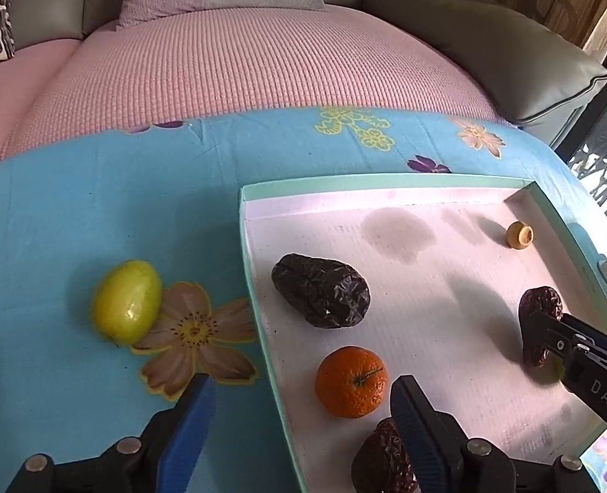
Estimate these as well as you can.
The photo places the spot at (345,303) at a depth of 16.8 centimeters.
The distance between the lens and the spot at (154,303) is 17.1 centimeters.
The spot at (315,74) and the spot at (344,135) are 14.0 centimeters apart.
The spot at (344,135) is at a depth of 31.0 centimeters.
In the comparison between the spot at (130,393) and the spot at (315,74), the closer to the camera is the spot at (130,393).
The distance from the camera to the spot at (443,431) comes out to 7.5 centimeters.
